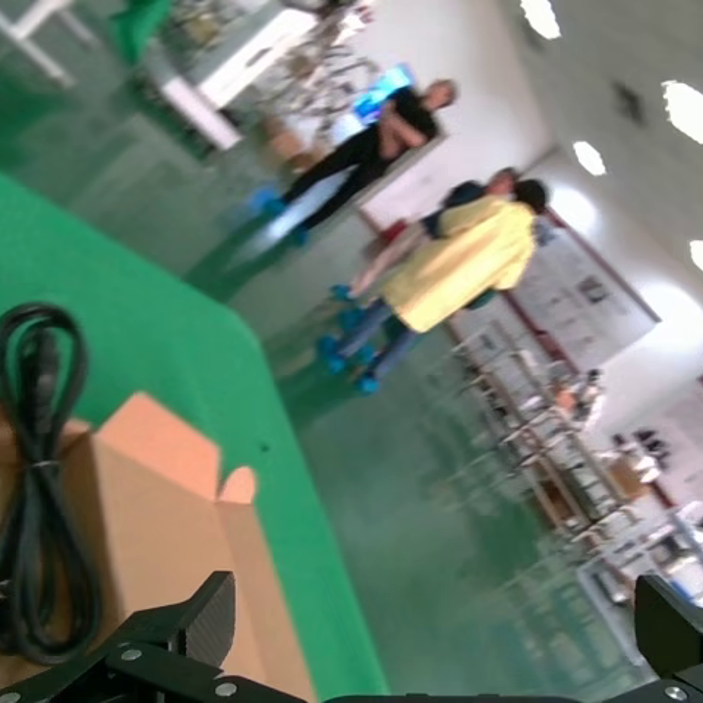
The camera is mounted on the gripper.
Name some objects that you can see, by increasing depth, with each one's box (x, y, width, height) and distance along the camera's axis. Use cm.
- brown cardboard box: [608, 457, 41, 47], 504.3 cm
- white poster board: [455, 215, 204, 156], 622.6 cm
- ceiling light: [573, 142, 33, 34], 647.7 cm

